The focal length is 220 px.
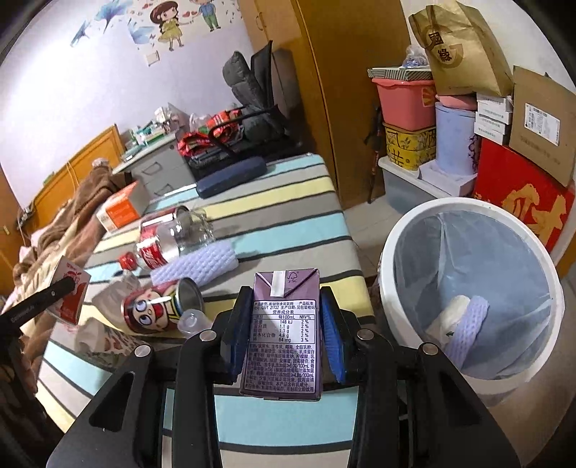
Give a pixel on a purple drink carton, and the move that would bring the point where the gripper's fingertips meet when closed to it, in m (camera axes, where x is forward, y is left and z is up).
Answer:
[284,335], offset (-0.035, 0.000, -0.007)

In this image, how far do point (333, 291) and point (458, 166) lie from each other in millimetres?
771

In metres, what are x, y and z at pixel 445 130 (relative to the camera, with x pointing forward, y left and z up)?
(0.555, -0.578, 0.382)

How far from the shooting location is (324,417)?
12.0 cm

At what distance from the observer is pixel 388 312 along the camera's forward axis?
159mm

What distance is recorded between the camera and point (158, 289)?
19.1 cm

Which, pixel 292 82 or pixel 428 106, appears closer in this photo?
pixel 428 106

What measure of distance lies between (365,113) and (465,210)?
74.2 cm

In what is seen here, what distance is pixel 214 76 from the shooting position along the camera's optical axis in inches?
44.09

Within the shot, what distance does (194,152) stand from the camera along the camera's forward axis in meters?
0.815

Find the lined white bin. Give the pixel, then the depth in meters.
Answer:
[468, 288], 0.245 meters

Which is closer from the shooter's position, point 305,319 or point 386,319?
point 305,319

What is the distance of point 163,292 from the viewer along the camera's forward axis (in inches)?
7.28

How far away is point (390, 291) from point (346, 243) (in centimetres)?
8.2

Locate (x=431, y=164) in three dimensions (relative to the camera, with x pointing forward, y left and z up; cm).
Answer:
(69.1, -58.5, 29.3)

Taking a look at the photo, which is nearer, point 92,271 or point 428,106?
point 92,271

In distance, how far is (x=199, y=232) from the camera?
269 millimetres

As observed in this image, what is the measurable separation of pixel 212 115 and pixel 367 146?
3.366ft

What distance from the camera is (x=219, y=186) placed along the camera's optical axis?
408 mm
